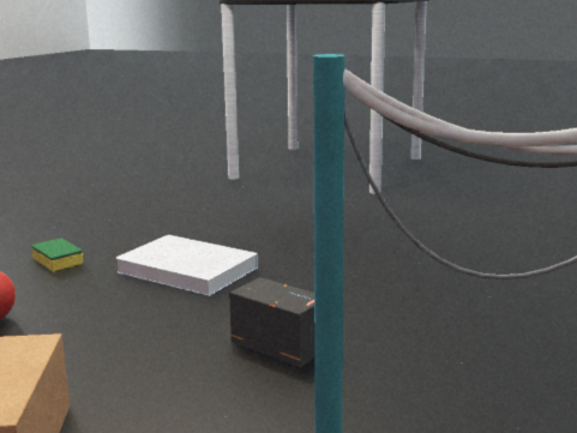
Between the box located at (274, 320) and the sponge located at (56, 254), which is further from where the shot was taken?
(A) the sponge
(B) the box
A
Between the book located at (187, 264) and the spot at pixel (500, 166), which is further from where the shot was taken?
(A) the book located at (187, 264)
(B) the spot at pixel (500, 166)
B
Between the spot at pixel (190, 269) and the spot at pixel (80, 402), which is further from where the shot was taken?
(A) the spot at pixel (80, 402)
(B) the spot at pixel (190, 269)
B
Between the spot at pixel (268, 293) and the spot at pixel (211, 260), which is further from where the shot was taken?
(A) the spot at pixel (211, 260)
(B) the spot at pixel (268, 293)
A
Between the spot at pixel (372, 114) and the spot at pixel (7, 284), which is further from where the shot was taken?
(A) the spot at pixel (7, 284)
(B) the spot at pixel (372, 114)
B
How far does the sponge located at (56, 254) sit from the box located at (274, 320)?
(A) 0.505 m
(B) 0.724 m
A
